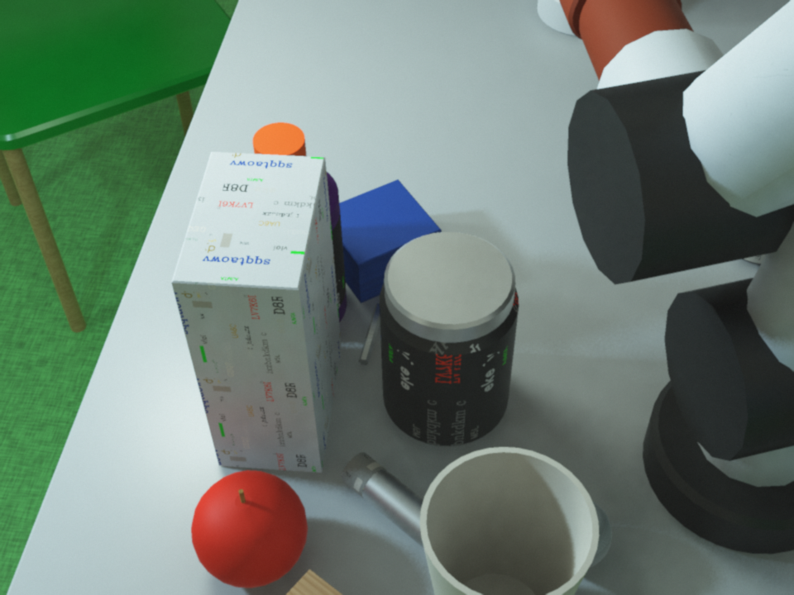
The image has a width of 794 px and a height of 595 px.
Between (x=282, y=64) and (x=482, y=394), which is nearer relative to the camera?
(x=482, y=394)

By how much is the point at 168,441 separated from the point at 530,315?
0.25m

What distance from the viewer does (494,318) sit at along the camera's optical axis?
567mm

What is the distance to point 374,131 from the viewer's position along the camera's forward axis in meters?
0.84

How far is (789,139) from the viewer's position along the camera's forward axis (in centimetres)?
40.5

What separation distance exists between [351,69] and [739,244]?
49.6cm

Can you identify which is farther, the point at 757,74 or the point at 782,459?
the point at 782,459

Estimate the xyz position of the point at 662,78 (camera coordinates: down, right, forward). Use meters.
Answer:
(-0.098, 0.118, 0.477)

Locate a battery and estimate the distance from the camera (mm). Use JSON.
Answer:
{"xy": [385, 493], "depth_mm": 603}

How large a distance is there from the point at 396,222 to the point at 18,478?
1231mm

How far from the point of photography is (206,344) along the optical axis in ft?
1.80

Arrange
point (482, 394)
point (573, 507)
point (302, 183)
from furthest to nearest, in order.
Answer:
point (482, 394), point (302, 183), point (573, 507)

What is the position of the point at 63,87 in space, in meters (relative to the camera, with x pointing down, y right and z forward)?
(-0.327, -0.518, 1.656)

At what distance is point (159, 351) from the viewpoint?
69.8 cm

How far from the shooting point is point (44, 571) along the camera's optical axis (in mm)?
596

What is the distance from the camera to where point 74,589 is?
58.9 centimetres

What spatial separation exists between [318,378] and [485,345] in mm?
96

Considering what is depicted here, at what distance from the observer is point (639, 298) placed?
722 mm
